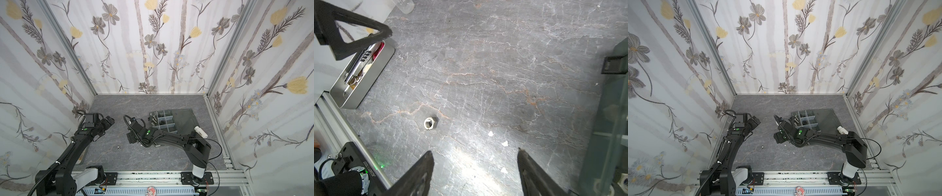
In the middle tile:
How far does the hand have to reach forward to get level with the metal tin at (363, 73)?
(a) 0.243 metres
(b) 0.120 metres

a

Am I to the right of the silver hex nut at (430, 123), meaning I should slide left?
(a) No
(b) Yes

b

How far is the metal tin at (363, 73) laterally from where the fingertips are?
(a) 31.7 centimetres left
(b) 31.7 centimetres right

a

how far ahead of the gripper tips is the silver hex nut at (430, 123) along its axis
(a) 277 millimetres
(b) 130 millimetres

b

